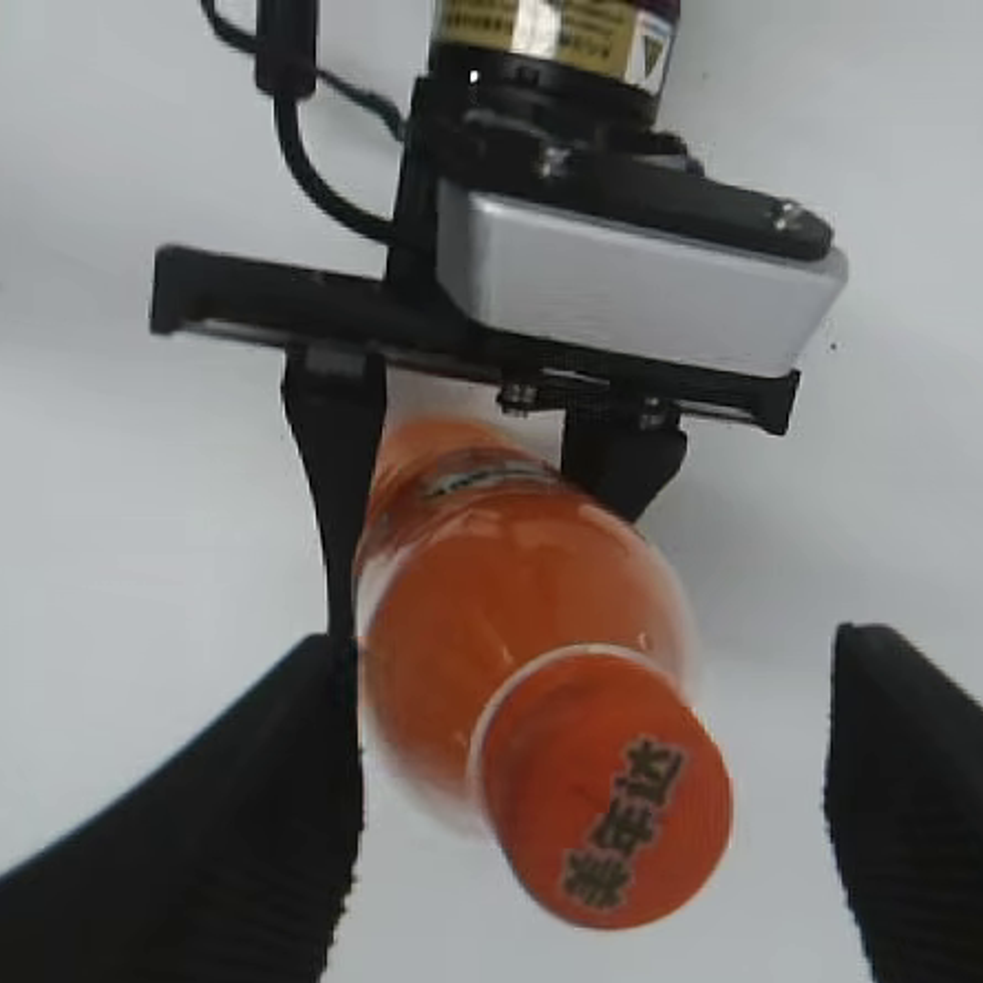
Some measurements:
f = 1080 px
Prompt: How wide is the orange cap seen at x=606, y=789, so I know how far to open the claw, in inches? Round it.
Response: Probably around 1 in.

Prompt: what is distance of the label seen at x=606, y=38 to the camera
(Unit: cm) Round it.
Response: It's 23 cm away.

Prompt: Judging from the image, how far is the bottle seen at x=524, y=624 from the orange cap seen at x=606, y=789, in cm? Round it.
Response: Best guess: 3 cm.

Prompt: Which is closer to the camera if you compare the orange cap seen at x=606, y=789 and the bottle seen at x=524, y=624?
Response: It's the orange cap.

